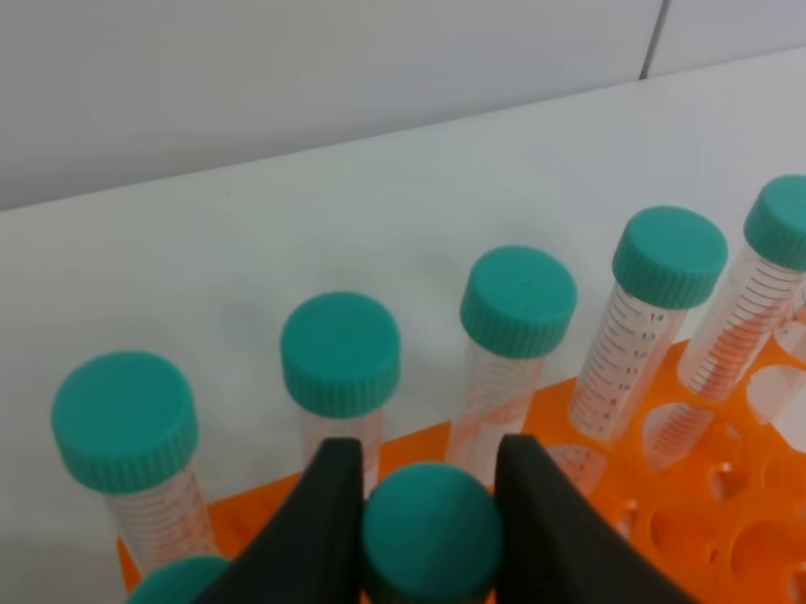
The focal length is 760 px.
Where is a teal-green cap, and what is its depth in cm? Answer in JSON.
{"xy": [124, 415], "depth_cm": 11.3}
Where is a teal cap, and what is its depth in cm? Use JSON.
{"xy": [340, 340], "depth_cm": 13.1}
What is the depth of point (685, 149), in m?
0.378
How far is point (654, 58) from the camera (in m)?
0.411
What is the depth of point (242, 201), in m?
0.326
